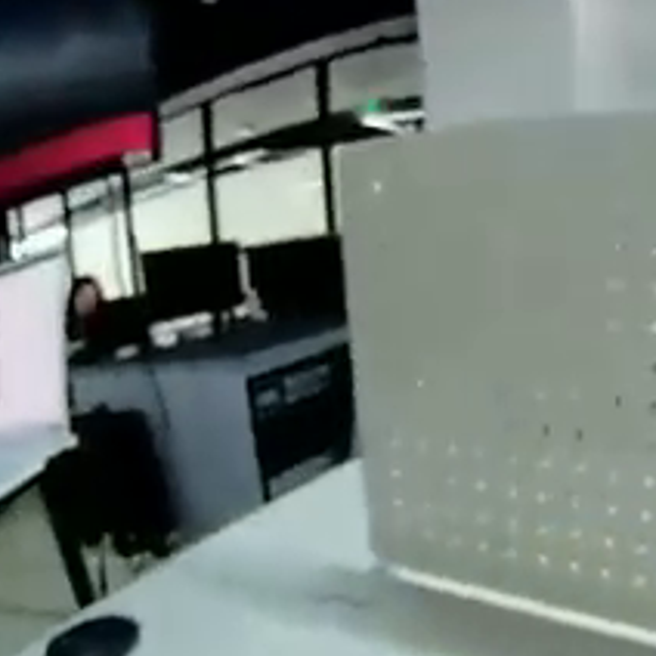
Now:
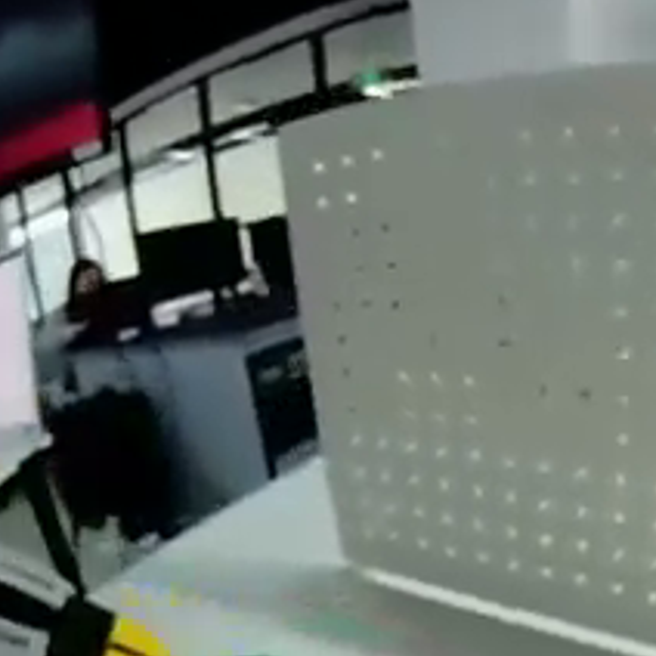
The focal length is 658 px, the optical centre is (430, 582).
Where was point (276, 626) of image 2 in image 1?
[307, 619]
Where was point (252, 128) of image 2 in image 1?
[251, 154]
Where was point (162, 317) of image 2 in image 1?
[160, 337]
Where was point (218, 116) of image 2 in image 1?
[220, 140]
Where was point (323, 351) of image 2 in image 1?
[367, 358]
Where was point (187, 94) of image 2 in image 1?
[192, 116]
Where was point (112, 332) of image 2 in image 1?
[110, 350]
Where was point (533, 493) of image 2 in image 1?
[562, 494]
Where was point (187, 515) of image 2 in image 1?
[180, 534]
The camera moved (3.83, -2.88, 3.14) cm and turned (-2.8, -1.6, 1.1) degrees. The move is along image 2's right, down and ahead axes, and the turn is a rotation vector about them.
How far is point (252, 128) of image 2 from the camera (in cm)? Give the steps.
In image 1: (251, 154)
Lens distortion: too large to triangulate
Estimated depth: about 344.5 cm
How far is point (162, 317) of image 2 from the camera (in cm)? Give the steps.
In image 1: (160, 337)
Lens distortion: too large to triangulate
Estimated depth: about 257.4 cm
